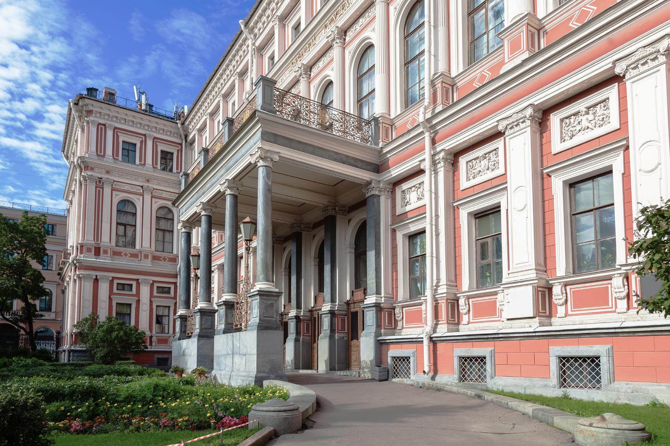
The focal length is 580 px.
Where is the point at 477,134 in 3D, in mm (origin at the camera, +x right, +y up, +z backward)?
(3319, 2054, -13469)

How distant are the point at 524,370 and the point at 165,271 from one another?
2746 centimetres

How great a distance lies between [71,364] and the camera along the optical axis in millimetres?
22578

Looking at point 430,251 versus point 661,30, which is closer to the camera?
point 661,30

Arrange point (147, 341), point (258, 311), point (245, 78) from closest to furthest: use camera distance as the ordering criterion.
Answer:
point (258, 311), point (245, 78), point (147, 341)

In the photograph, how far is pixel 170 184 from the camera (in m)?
36.7

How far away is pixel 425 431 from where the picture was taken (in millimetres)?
7676

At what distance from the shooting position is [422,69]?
52.6 ft

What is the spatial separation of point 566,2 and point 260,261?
880cm

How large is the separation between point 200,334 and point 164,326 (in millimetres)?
18170

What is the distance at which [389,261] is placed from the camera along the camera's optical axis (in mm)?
16328

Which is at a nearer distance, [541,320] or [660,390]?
[660,390]

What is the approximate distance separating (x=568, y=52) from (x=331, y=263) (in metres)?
10.0

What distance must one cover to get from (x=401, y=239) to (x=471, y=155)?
3.39 m

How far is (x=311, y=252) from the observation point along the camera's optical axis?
2112 cm

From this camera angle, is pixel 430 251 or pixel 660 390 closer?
pixel 660 390

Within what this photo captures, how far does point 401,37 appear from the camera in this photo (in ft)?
55.5

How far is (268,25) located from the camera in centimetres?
2477

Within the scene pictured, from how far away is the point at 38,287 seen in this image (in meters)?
32.4

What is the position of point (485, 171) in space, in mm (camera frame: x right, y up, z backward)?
(3529, 1201, -13516)

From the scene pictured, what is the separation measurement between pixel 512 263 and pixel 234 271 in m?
7.49

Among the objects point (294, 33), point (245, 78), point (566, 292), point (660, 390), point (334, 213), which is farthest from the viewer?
point (245, 78)

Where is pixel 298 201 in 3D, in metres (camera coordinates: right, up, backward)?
(-1.24, 0.73, -19.52)
